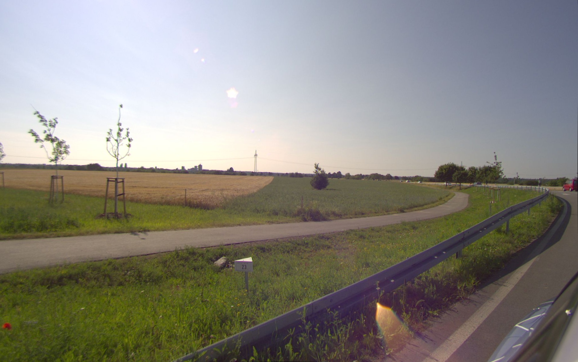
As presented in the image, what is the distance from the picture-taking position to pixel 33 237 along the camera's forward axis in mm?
8629

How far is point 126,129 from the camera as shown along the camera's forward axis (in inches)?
545

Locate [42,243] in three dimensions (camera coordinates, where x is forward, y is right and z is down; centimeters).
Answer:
(774, -629, 165)

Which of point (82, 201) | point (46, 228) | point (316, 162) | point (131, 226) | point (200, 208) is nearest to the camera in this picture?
point (46, 228)

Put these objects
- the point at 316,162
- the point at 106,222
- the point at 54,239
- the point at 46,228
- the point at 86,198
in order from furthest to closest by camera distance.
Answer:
the point at 316,162 > the point at 86,198 > the point at 106,222 > the point at 46,228 > the point at 54,239

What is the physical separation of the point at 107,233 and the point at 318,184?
67.2 meters

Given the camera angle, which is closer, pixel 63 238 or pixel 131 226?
pixel 63 238

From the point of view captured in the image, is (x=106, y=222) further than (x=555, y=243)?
Yes

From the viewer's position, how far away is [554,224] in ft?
32.2

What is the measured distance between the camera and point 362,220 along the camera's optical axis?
1757cm

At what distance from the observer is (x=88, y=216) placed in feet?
42.8

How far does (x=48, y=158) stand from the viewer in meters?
19.9

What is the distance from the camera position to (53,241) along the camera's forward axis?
26.2 ft

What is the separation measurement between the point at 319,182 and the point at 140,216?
208 ft

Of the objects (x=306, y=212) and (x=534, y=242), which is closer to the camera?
(x=534, y=242)

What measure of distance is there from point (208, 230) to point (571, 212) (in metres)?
15.3

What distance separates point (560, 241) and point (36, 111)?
26.6 metres

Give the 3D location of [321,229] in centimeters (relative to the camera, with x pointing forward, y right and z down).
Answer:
(1236, 150, 208)

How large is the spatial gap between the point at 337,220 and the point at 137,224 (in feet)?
34.2

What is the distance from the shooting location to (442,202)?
4077 centimetres

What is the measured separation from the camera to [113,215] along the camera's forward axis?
1333 cm

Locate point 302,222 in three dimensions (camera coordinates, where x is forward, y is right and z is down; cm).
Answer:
(1484, 85, 216)

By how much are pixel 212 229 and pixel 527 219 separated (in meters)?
10.4
